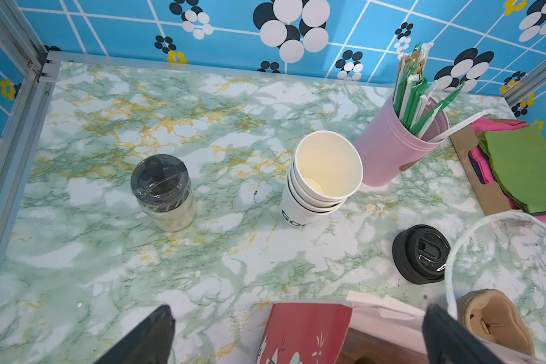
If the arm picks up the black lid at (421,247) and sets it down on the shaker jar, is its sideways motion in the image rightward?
no
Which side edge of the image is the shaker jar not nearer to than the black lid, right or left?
right
